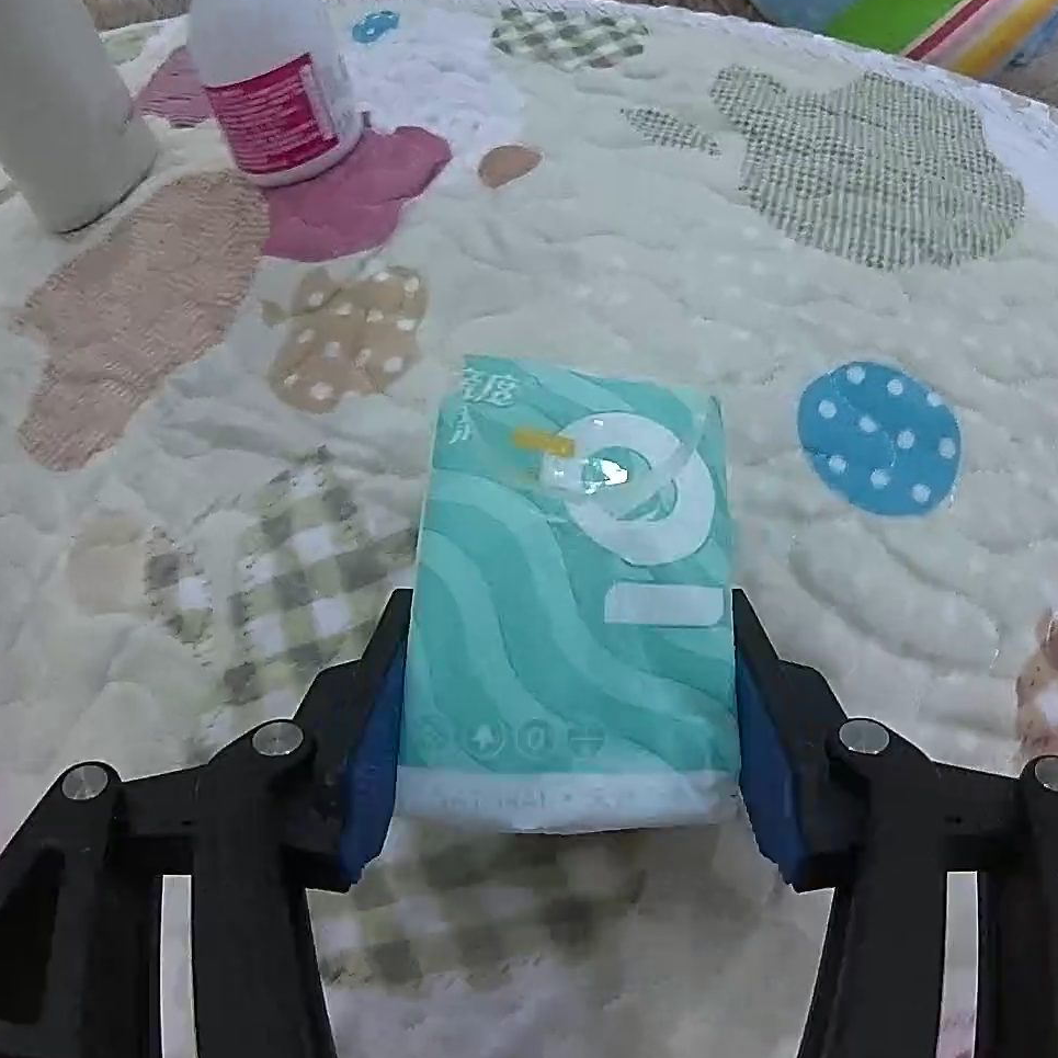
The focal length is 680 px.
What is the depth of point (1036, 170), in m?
0.189
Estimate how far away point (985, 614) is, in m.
0.116
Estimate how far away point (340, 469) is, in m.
0.147
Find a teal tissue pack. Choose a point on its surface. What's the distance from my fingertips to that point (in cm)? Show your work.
Where the fingertips would meet: pixel (561, 625), depth ≈ 12.9 cm
Teal tissue pack: pixel (571, 611), depth ≈ 9.8 cm
Forward = object depth - fingertip depth = 9.8 - 12.9 = -3.1 cm
Right of the fingertips ≈ 0.1 cm
Down from the fingertips ≈ -1.1 cm
Distance = √(forward² + right² + down²) = √((-3.1)² + 0.1² + (-1.1)²) = 3.3 cm
